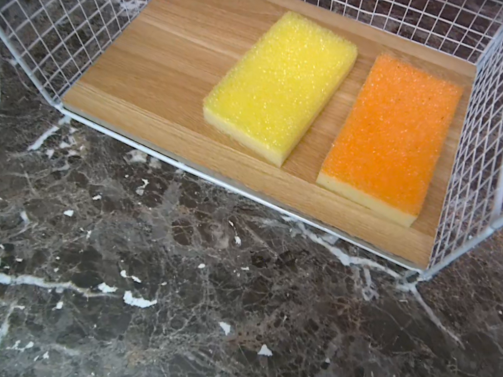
<question>Which of the two, the bottom board at (142, 90) or the yellow sponge at (266, 102), is longer in real life?
[A] the yellow sponge
[B] the bottom board</question>
<answer>[B]</answer>
<question>Taking the bottom board at (142, 90) as reference, does the low orange sponge at (381, 159) lie to the right or left of it in the picture?
[A] left
[B] right</question>
<answer>[B]</answer>
<question>From what you can see on screen, is the bottom board at (142, 90) up or down from the low orange sponge at (381, 159)?
[A] down
[B] up</question>
<answer>[B]</answer>
<question>If the fingers spread to 90 mm, is the low orange sponge at (381, 159) narrow enough for them?
[A] Yes
[B] No</question>
<answer>[A]</answer>
<question>I need the low orange sponge at (381, 159) at the yellow sponge at (266, 102). Do I move it left or right in the picture?
[A] left
[B] right</question>
<answer>[A]</answer>
<question>Tell me if the low orange sponge at (381, 159) is up or down from the yellow sponge at (266, 102) in this photo.
[A] up
[B] down</question>
<answer>[B]</answer>
